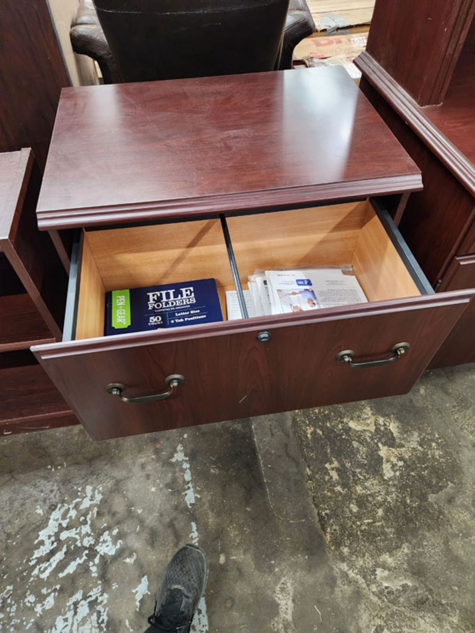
Question: The wooden trim molding seen at x=227, y=204 length, in feet? Format: JSON
Answer: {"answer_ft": 3.0}

